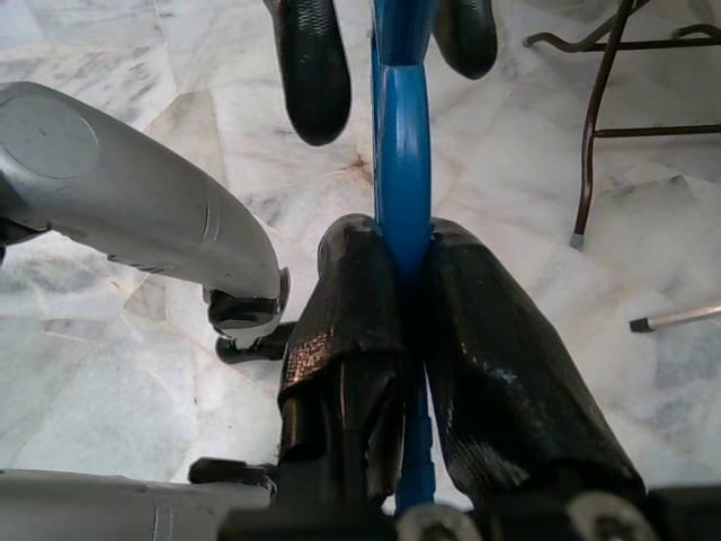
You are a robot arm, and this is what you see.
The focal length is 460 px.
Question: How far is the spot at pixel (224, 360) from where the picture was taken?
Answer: The spot at pixel (224, 360) has a depth from the camera of 0.793 m.

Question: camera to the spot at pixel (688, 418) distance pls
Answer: The spot at pixel (688, 418) lies at roughly 0.774 m from the camera.

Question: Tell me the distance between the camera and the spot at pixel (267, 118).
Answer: Measured from the camera, the spot at pixel (267, 118) is 1.051 m away.

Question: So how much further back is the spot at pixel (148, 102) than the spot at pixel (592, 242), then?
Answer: The depth of the spot at pixel (148, 102) exceeds that of the spot at pixel (592, 242) by 0.159 m.

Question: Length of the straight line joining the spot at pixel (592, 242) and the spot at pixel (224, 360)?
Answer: distance from the spot at pixel (592, 242) to the spot at pixel (224, 360) is roughly 0.771 m

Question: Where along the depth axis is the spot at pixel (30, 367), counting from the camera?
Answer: In this image, the depth of the spot at pixel (30, 367) is roughly 0.836 m.

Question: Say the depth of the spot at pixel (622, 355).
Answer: The spot at pixel (622, 355) has a depth from the camera of 0.836 m.

